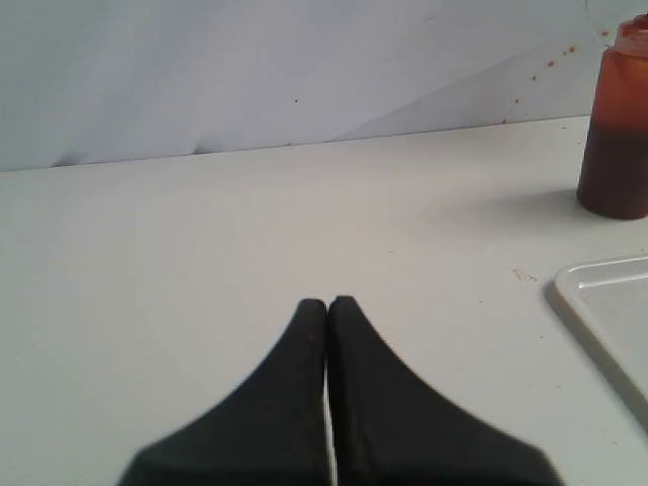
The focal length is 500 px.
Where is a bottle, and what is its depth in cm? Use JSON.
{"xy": [614, 132], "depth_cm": 42.8}
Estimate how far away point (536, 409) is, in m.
0.304
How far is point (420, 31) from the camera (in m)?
0.617
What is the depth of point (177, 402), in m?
0.333
